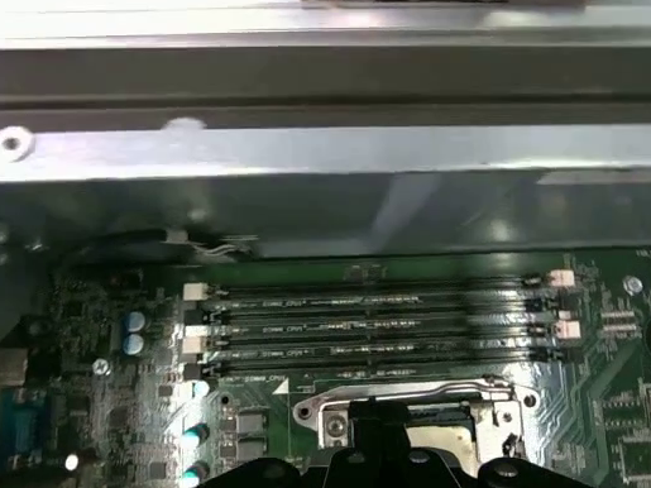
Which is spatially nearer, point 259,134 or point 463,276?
point 259,134

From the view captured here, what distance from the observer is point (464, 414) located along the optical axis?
0.671ft

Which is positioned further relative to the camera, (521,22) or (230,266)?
(521,22)

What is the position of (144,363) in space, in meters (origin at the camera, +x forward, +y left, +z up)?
(0.213, 0.075, -0.050)

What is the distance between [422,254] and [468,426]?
73 mm

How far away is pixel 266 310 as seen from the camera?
0.705 feet

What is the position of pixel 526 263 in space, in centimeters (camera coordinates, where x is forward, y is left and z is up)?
(21.8, -8.9, -0.9)

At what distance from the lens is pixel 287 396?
0.211m

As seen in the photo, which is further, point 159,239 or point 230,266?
point 230,266

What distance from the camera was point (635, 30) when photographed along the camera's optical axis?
0.857 feet

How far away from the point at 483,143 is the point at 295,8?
22.3 cm

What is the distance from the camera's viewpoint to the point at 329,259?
21.6cm

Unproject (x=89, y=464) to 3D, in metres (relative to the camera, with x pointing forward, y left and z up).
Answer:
(0.206, 0.095, -0.089)

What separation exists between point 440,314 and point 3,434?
179 millimetres

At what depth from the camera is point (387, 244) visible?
0.638 ft

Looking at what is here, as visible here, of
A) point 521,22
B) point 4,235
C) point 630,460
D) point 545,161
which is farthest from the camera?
point 521,22

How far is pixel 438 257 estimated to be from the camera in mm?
213

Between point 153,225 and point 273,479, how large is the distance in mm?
89

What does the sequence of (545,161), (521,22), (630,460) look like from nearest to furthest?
(545,161) → (630,460) → (521,22)

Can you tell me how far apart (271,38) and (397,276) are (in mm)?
139

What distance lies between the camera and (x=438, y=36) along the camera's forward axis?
26.2cm

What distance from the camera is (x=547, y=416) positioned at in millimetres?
209

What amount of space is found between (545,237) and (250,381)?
133 millimetres
